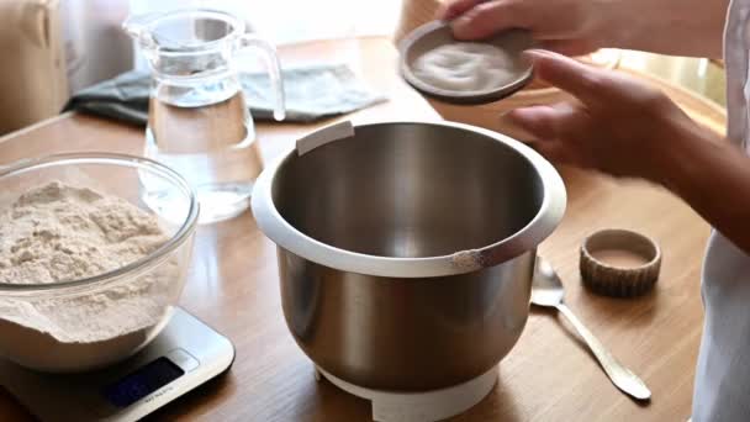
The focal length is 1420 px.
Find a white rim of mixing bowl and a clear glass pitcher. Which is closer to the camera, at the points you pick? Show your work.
White rim of mixing bowl: pixel (413, 264), depth: about 99.0 cm
Clear glass pitcher: pixel (202, 104), depth: about 132.4 cm
Comparison: 99.0 < 132.4
Closer: white rim of mixing bowl
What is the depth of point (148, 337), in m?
1.138
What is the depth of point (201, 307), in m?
1.224
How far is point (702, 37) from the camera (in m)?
1.196
